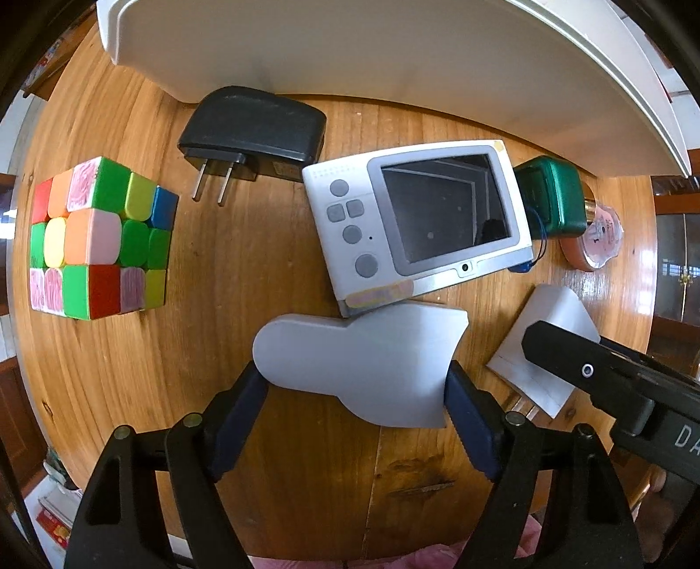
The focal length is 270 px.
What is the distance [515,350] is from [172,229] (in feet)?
0.566

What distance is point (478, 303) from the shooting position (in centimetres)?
12.0

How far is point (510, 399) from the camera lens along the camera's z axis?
12.7cm

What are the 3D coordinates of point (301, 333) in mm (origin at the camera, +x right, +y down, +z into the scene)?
(-18, 18, 98)

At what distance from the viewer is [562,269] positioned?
12.2 centimetres

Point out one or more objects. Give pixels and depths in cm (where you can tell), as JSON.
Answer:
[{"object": "white gadget", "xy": [364, 364]}, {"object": "table", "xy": [272, 483], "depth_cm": 11.8}]

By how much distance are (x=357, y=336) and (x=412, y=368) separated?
2.6 cm

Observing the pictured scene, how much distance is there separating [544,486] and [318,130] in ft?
0.934

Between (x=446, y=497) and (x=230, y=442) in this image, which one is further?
(x=446, y=497)

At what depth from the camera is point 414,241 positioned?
8.8 centimetres

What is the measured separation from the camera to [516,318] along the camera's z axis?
122 mm

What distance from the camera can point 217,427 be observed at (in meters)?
0.067

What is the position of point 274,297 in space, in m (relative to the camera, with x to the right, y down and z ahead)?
(-0.032, 0.005, 0.111)

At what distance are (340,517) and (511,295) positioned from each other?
169 mm

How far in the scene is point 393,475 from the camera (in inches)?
4.86

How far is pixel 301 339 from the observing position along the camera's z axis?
99 millimetres

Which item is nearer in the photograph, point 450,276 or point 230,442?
point 230,442

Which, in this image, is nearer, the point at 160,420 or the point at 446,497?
the point at 160,420
